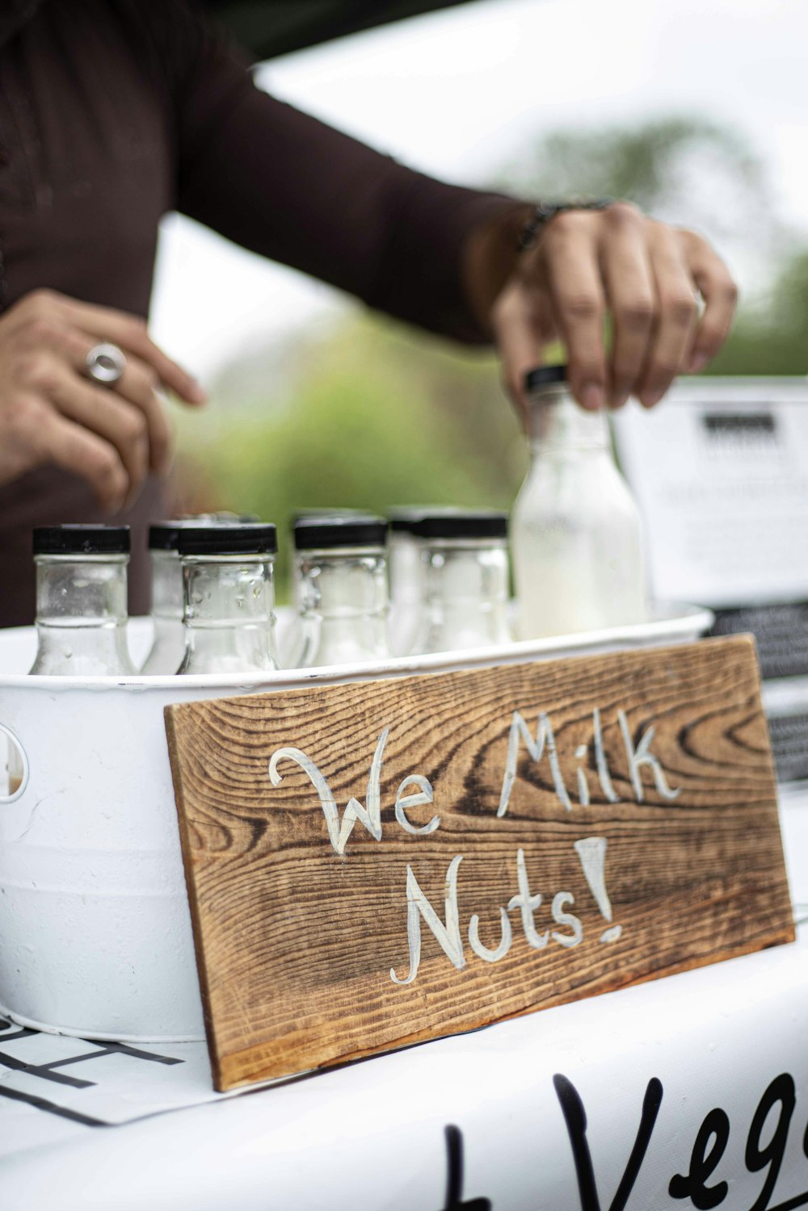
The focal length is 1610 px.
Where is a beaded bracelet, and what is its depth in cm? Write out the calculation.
Pixel: (550, 213)
Edge pixels: (516, 241), (611, 198)
Apparent span = √((611 - 516)² + (241 - 198)²) = 104 px
True span ≈ 5.6 cm
Depth = focal length · true span / apparent span = 1610 · 5.6 / 104 = 86.7 cm
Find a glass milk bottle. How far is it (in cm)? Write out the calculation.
Pixel: (574, 521)
Edge pixels: (557, 366), (584, 630)
Apparent span = √((584 - 557)² + (630 - 366)²) = 265 px
True span ≈ 11.7 cm
Depth = focal length · true span / apparent span = 1610 · 11.7 / 265 = 71.1 cm
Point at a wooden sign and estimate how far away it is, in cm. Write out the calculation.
Pixel: (471, 845)
Edge pixels: (195, 908), (772, 777)
Apparent span = √((772 - 195)² + (908 - 777)²) = 592 px
True span ≈ 21.3 cm
Depth = focal length · true span / apparent span = 1610 · 21.3 / 592 = 57.9 cm
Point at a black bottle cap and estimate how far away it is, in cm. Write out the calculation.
Pixel: (174, 525)
Edge pixels: (149, 538), (254, 513)
Apparent span = √((254 - 149)² + (538 - 513)²) = 108 px
True span ≈ 4.2 cm
Depth = focal length · true span / apparent span = 1610 · 4.2 / 108 = 62.6 cm
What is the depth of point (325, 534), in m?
0.60
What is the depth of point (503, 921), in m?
0.58
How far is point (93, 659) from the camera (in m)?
0.60
